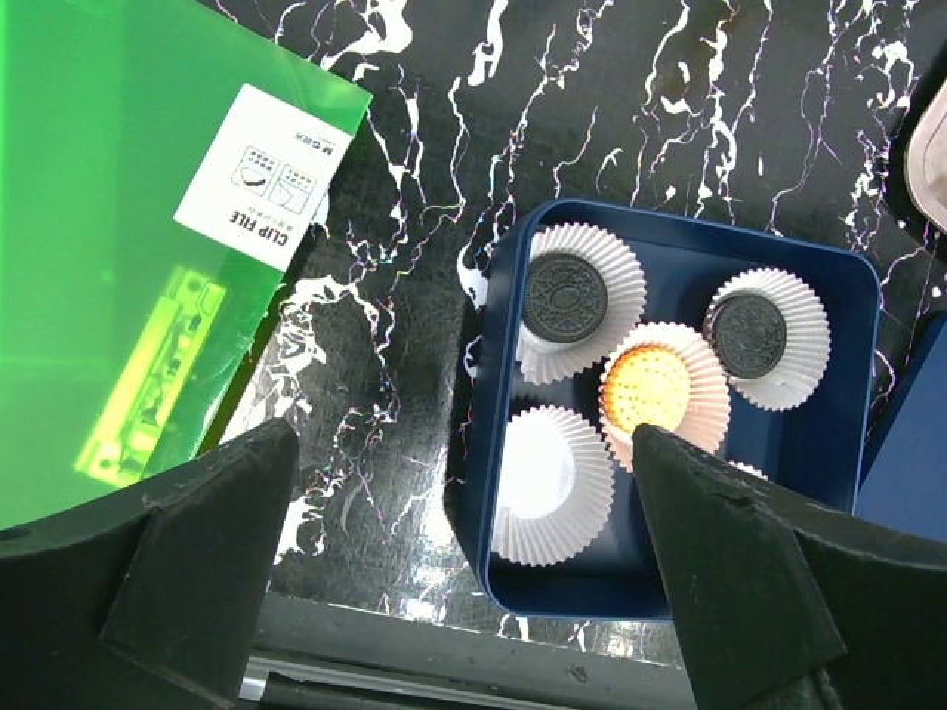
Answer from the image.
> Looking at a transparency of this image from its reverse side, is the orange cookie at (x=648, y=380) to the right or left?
Left.
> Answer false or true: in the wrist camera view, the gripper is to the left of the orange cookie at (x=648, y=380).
True.
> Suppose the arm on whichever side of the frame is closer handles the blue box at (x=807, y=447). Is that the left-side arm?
No.
